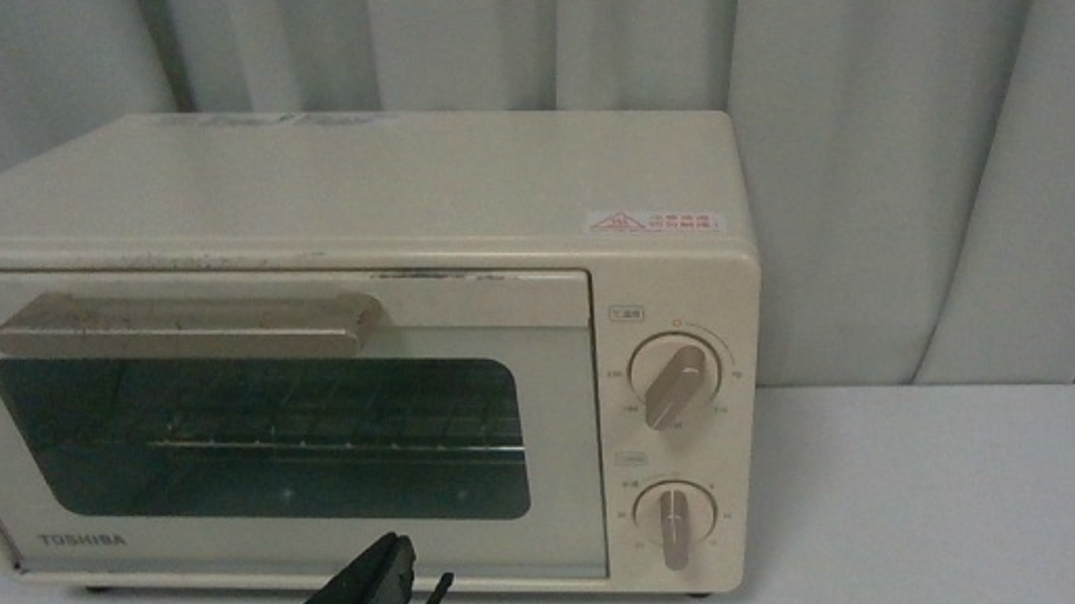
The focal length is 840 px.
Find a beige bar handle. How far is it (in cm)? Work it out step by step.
Position in the image: (55, 327)
Opposite edges: (3, 326), (373, 326)
Apparent span = 373 - 3 = 370 px
True span ~ 13.3 cm
Distance from the camera = focal length * true span / apparent span = 840 * 13.3 / 370 = 30.2 cm
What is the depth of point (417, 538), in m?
0.383
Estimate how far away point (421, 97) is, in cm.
46.9
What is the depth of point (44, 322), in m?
0.296
